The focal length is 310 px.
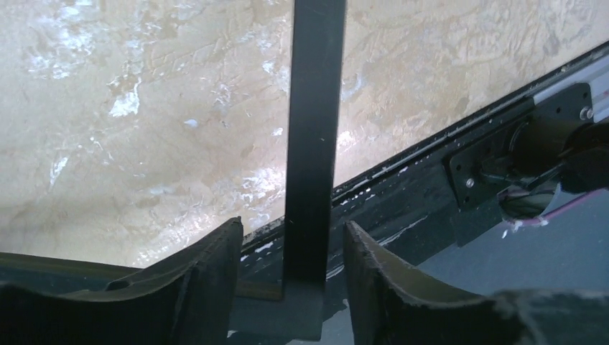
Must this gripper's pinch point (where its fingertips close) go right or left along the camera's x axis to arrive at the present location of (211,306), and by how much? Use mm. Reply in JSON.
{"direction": "left", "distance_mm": 24}

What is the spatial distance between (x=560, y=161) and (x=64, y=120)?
398 millimetres

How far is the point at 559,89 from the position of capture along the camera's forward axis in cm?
34.7

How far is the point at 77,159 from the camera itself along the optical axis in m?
0.229

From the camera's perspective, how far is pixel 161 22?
224 mm

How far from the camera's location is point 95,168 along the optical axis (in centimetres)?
23.4

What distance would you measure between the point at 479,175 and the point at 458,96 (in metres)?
0.089

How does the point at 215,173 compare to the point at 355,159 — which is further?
the point at 355,159

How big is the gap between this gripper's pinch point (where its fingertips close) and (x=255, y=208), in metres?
0.136

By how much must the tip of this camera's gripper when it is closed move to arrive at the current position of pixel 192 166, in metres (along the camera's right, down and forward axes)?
(-0.089, -0.032, 0.105)

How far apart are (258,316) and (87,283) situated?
0.085 m

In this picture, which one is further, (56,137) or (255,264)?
(255,264)

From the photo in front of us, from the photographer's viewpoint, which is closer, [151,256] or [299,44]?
[299,44]

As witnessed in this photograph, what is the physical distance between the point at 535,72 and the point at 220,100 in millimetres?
332

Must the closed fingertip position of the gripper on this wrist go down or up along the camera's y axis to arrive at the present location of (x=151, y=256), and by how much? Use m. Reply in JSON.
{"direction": "down", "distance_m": 0.045}

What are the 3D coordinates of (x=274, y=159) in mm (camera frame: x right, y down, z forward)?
(-30, -14, 272)

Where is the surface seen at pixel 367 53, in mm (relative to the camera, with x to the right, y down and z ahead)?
(51, -108, 273)

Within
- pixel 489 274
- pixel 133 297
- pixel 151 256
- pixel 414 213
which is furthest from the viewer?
pixel 489 274

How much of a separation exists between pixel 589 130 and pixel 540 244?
0.685 feet

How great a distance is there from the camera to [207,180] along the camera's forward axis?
0.852 ft

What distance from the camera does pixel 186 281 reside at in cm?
7.9

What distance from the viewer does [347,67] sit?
0.271 metres

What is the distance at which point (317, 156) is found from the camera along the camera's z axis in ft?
0.400

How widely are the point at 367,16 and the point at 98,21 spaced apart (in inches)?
8.14

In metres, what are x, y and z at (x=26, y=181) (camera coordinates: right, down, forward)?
(-0.207, 0.004, 0.223)

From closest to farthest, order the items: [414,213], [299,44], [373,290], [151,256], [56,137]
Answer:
[373,290] < [299,44] < [56,137] < [151,256] < [414,213]

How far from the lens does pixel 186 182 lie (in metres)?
0.255
